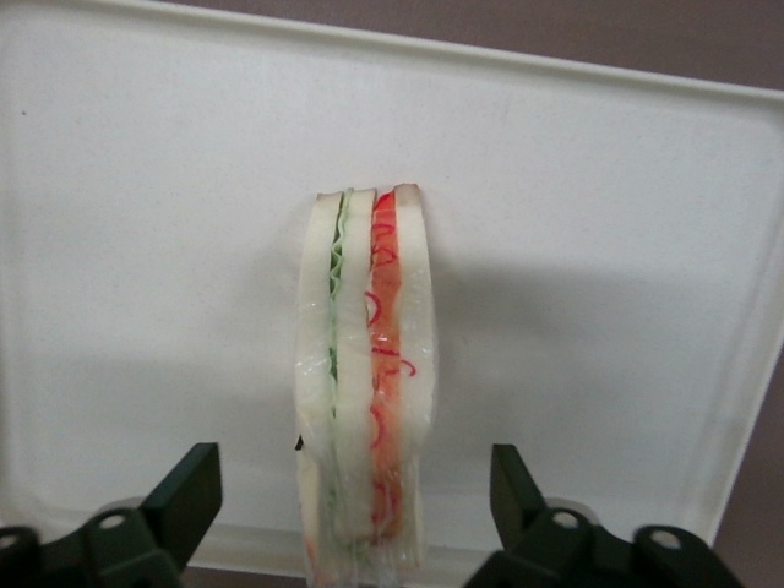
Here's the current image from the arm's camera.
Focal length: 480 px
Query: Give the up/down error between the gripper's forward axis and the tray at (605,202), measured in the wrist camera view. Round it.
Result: up 3 inches
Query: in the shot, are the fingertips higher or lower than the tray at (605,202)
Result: lower
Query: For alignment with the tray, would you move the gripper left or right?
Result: right
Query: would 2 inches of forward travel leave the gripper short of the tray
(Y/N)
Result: Y
